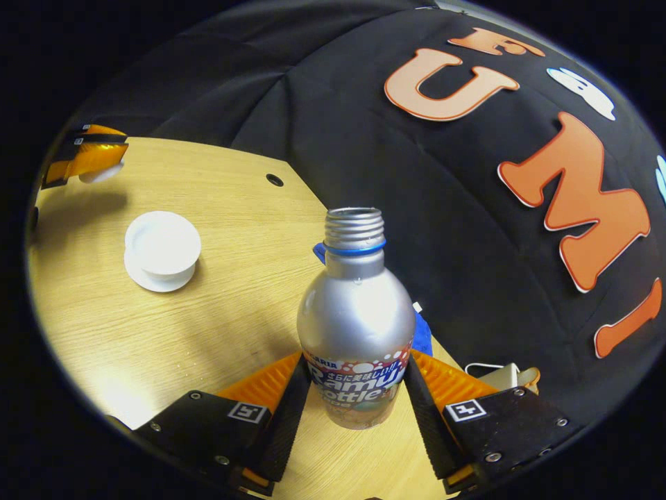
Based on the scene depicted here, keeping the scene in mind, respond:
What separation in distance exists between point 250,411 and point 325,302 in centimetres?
6.6

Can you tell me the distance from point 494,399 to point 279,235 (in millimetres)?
387

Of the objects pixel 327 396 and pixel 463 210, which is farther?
pixel 463 210

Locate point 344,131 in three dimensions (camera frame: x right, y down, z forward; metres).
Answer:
(0.023, -0.355, 0.513)

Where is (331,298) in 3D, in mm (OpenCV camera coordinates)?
(-1, 23, 92)

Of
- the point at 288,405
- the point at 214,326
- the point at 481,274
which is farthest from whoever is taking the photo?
the point at 481,274

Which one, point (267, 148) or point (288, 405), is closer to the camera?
point (288, 405)

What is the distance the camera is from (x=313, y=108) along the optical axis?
564mm

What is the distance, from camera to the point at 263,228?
0.381m

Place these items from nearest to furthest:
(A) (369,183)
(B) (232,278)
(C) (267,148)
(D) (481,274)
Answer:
(B) (232,278) → (D) (481,274) → (A) (369,183) → (C) (267,148)

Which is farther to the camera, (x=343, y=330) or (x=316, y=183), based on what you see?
(x=316, y=183)

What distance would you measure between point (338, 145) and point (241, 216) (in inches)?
13.56

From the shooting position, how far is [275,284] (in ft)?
0.984

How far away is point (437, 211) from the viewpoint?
40.2 centimetres

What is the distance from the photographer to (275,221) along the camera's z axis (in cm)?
41.6

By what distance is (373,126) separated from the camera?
17.95 inches

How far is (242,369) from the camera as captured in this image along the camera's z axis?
181mm

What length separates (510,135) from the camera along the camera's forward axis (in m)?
0.268

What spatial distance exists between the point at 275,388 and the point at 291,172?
2.231ft

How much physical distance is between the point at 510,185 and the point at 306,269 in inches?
16.02

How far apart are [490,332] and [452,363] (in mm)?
130

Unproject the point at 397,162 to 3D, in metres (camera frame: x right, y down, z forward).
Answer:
(0.137, -0.217, 0.437)

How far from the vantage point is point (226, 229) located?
323 millimetres
